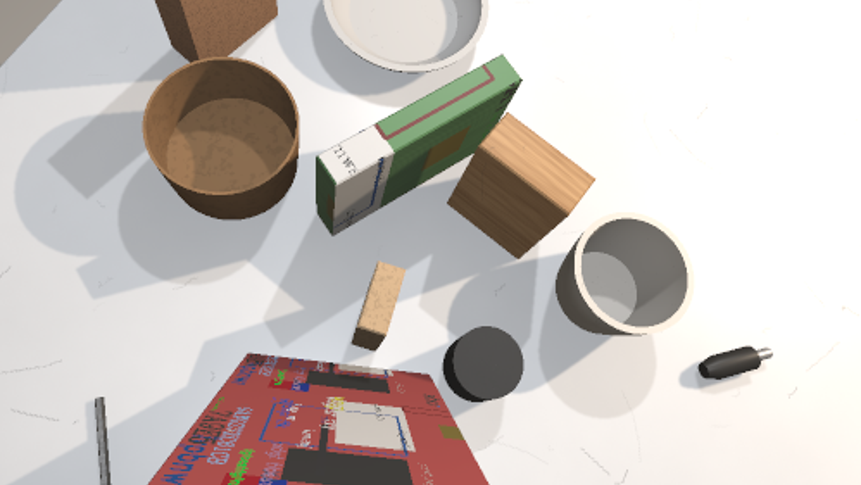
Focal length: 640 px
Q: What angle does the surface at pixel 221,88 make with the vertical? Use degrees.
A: 4
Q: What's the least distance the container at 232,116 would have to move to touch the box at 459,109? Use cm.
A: 1.6
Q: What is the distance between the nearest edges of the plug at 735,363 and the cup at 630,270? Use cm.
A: 3.6
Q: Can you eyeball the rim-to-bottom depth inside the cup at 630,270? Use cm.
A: 3.9
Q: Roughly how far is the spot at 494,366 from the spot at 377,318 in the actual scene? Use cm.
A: 6.5
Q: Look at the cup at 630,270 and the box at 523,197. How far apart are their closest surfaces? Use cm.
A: 1.3
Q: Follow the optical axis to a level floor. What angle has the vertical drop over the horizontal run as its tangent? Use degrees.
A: 71
